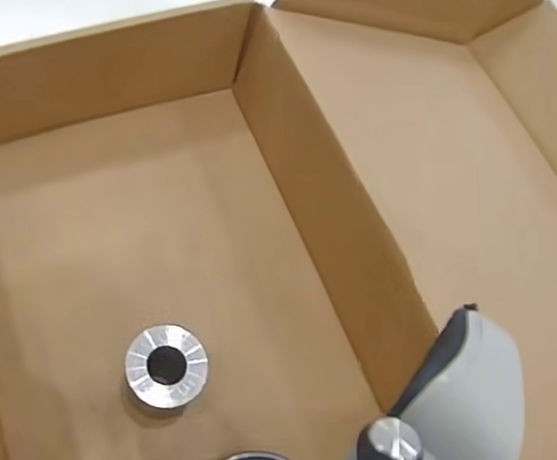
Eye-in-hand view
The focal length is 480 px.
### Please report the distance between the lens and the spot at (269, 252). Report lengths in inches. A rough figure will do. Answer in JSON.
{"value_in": 12}

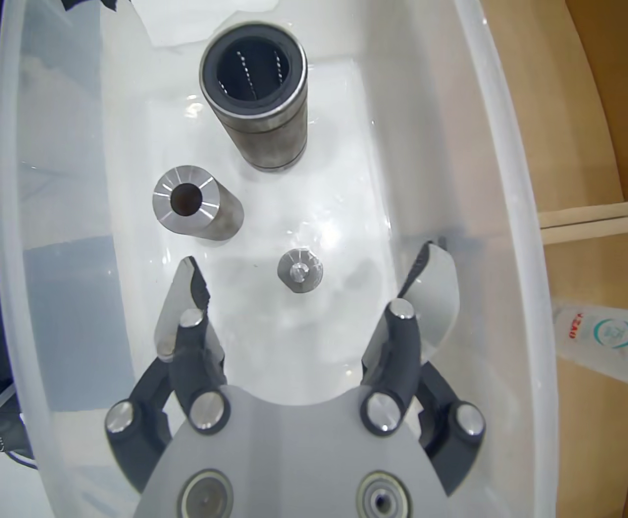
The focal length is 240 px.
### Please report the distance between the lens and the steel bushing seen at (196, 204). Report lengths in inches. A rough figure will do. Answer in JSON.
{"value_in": 5}

